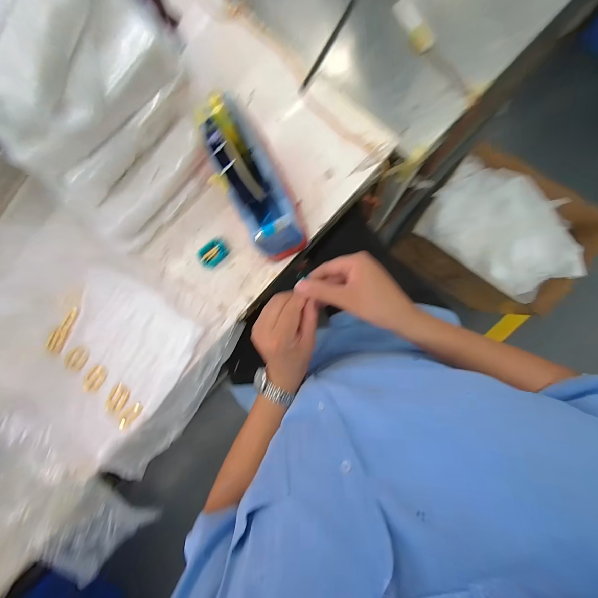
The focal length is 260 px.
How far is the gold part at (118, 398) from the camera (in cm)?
45.0
